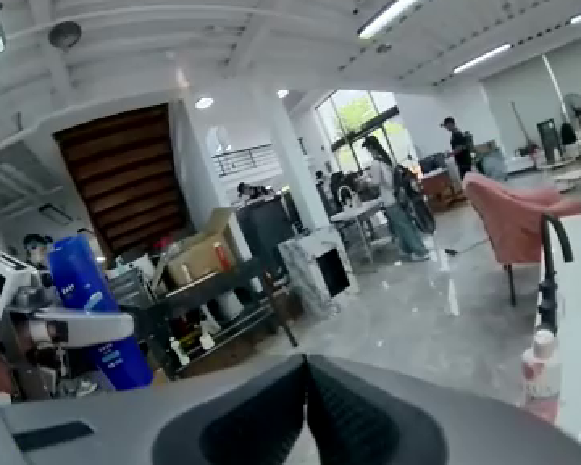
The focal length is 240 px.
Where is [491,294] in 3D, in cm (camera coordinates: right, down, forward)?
(144.7, 45.3, 138.9)

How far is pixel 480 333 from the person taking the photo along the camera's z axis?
1.14 meters

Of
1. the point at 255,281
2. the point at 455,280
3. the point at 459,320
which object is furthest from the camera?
the point at 255,281

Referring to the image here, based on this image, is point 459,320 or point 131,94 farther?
point 131,94

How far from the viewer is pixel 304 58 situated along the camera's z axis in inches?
111.61

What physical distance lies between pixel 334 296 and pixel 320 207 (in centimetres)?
106.9

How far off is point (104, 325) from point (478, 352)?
1563 millimetres

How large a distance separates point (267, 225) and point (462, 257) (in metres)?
2.13

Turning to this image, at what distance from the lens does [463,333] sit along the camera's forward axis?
1213mm

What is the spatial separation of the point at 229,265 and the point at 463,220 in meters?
3.34

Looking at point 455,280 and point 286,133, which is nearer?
point 455,280

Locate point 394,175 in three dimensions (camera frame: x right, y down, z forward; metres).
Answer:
(1.147, -0.643, 2.499)

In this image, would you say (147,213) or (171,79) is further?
(147,213)

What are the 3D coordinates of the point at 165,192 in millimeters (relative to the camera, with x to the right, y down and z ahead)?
(-1837, -578, 3365)

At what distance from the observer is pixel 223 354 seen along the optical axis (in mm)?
2112

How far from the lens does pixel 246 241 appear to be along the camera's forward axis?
2748mm

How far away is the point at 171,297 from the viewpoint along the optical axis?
5.149ft

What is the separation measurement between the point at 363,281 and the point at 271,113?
2246mm

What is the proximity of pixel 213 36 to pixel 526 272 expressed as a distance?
3443 millimetres

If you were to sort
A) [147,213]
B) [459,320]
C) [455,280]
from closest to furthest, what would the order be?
[459,320], [455,280], [147,213]

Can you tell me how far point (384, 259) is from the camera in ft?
10.06

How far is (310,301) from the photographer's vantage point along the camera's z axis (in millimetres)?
2401

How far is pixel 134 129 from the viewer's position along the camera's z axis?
8.120ft
